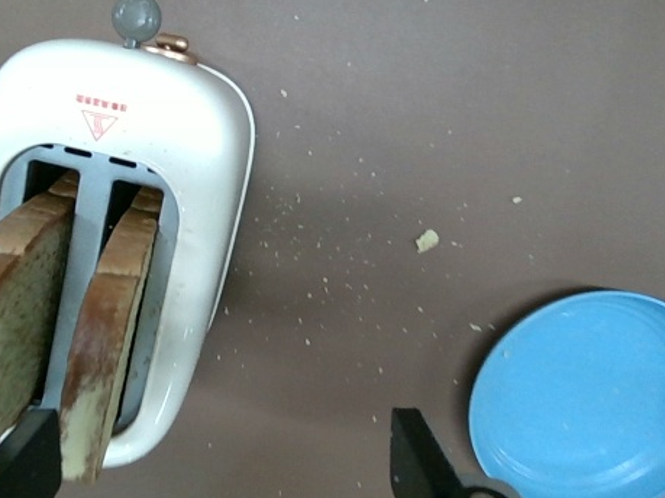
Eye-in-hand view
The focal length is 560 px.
fingers -> the slice near 99,358: lateral, vertical, depth, in centimetres? Roughly is fine. Reply in plain English.
Measured from the fingertips in the gripper frame, the slice near 99,358 lies 5cm left, 0cm up and 4cm forward.
For alignment with the blue plate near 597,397, is a left correction of the hand required?
no
Moving forward 10cm along where it's aimed, does the hand stay short of the blue plate?
yes
